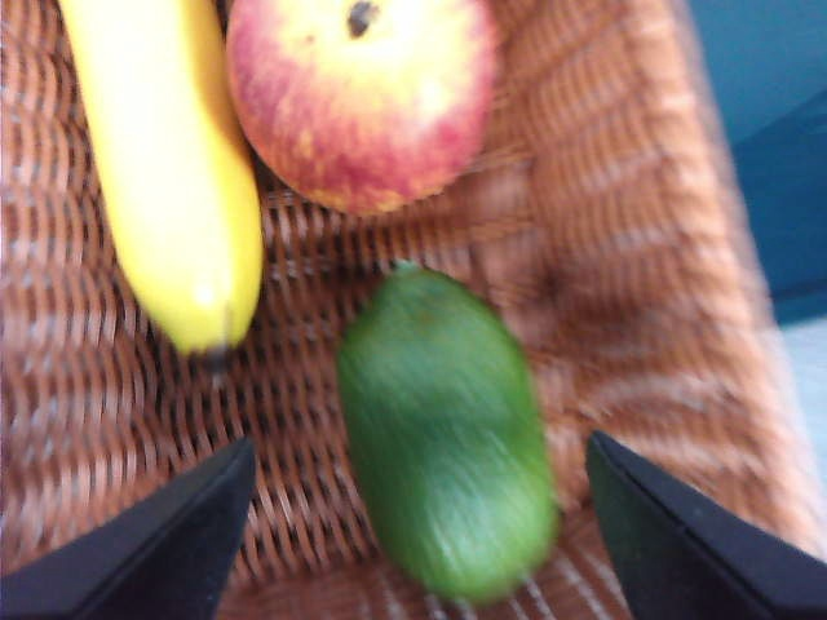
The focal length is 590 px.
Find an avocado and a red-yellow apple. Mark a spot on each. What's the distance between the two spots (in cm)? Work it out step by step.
Avocado: pixel (446, 432), depth ≈ 13.5 cm
Red-yellow apple: pixel (361, 97), depth ≈ 13.5 cm
Difference across the image ≈ 7.9 cm
Depth difference = 13.5 - 13.5 = 0.0 cm
Distance = √(difference across the image² + depth difference²) = √(7.9² + 0.0²) = 7.9 cm
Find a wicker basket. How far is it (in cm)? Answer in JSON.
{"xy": [622, 258], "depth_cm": 16.6}
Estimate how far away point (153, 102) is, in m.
0.154
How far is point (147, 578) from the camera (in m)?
0.083
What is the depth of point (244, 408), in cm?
18.8
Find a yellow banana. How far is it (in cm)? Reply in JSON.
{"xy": [169, 168], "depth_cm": 15.2}
